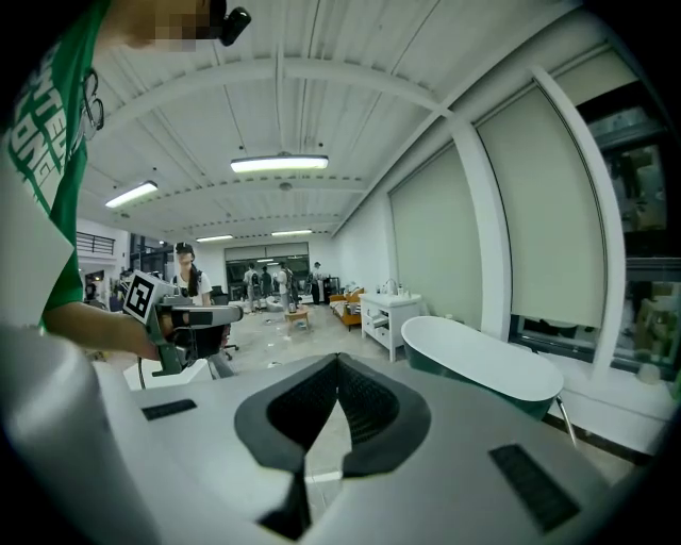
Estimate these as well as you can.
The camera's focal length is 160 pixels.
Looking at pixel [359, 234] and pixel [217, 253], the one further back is pixel [217, 253].
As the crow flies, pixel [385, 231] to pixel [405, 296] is 3.8 ft.
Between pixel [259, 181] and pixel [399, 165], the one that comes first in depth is pixel [399, 165].
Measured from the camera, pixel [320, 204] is 12.3 ft away.
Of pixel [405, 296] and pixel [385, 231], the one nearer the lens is pixel [405, 296].
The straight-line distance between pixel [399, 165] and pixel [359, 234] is 6.3 ft.
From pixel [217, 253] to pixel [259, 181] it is 11.8 ft.
